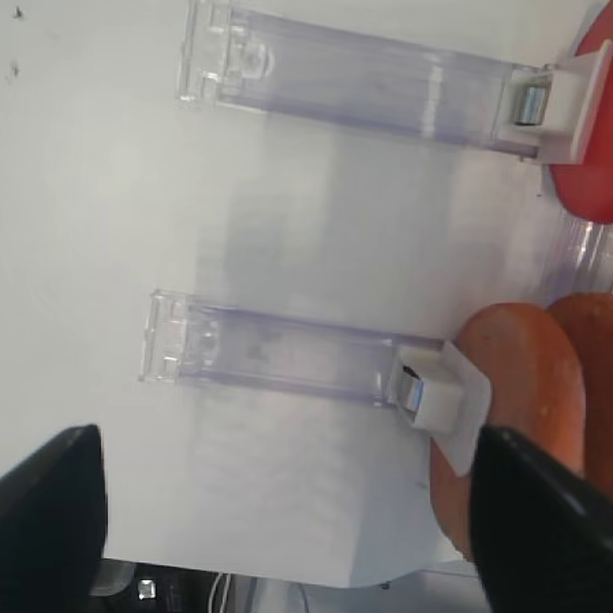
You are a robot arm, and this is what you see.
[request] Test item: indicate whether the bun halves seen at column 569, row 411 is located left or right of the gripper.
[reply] Right
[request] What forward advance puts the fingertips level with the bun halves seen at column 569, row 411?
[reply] 7.3cm
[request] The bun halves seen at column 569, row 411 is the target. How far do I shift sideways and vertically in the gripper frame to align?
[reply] Right 8.6cm / down 3.6cm
